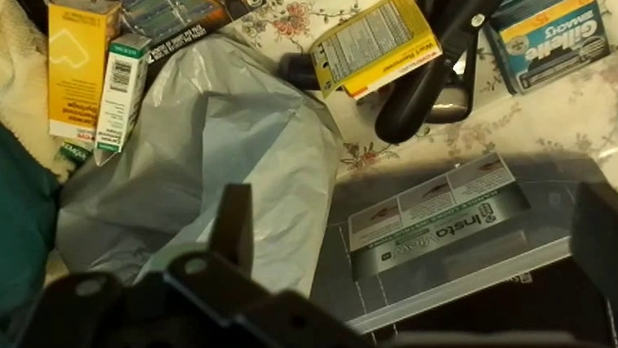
Okay, point <14, 104> versus point <517, 113>: which one's closer to the camera? Looks like point <14, 104>.
Let me check the distance from point <366, 129> to point <284, 148>. (in inches) Estimated: 6.7 in.
What depth does the camera see the Gillette box near <549, 30> at? (in inches) About 21.4 in from the camera.
How much more remote from the camera is point <284, 148> than point <217, 289>? (in inches) Point <284, 148> is farther by 15.5 in.
How far does the Gillette box near <549, 30> sit from point <517, 113>? (in inches) Straight line: 4.6 in.
Need depth of point <366, 129> from the camera. (in inches) That's 25.4 in.
